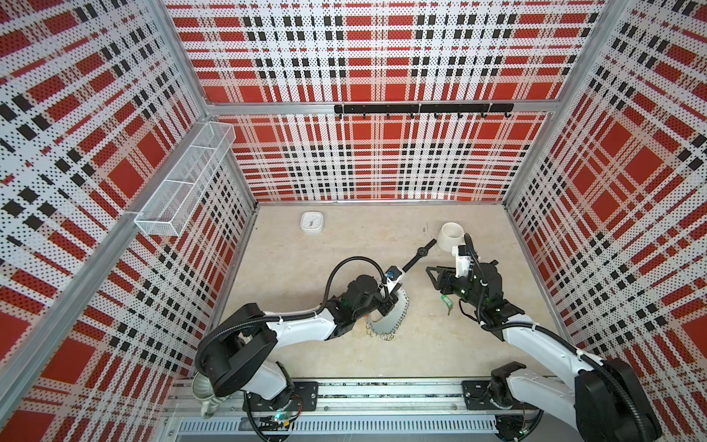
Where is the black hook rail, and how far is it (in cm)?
(413, 109), 92.0 cm
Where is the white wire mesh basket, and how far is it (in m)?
(163, 214), 0.690 m
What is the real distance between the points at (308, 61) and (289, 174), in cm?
47.8
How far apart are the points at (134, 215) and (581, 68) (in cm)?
128.4
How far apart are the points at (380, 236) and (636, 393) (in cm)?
83.1
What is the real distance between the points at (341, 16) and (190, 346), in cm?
107.7
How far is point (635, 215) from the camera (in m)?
0.68
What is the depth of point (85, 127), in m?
0.55
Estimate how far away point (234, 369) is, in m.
0.43
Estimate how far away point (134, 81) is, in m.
0.67
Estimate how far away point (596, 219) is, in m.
0.80
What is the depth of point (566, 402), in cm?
48.3
